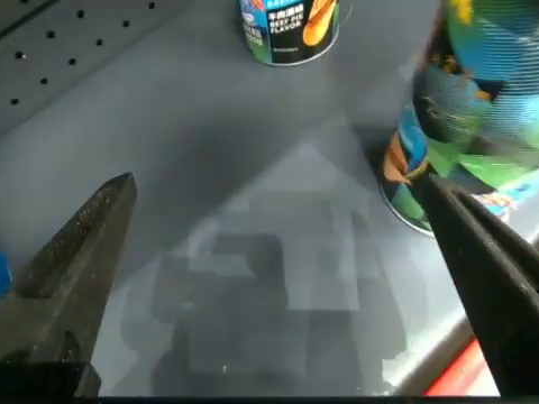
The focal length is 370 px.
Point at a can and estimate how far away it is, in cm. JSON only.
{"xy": [290, 26], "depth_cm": 22.1}
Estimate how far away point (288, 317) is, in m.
0.18
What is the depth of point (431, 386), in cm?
15.7
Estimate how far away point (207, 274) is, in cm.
19.3
